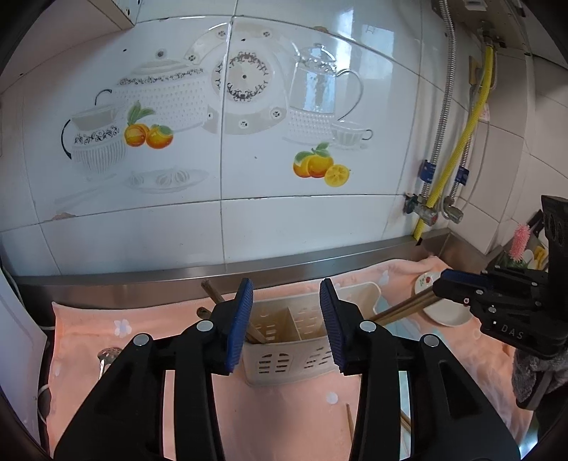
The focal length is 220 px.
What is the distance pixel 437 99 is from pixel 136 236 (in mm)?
596

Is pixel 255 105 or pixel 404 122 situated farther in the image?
pixel 404 122

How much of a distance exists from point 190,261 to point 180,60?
0.283 metres

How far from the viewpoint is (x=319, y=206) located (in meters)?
0.346

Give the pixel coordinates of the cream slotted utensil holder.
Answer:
(294,340)

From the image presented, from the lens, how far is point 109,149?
189 millimetres

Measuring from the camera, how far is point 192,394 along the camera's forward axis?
46mm

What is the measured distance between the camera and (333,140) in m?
0.294

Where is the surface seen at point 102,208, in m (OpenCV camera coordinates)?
(-0.251, -0.028, 0.220)

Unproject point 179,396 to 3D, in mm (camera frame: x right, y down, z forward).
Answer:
(-31, 49, 44)

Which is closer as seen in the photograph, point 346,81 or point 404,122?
point 346,81

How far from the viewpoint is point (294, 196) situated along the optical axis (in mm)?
322

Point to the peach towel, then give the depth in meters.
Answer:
[149,319], 0.291 meters

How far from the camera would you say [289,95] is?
240 mm

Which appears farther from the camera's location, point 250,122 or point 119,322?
point 119,322

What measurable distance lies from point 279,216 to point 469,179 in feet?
1.894

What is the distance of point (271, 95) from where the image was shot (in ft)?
0.765

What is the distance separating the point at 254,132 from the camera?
0.252 m

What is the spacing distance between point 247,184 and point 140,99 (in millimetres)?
183
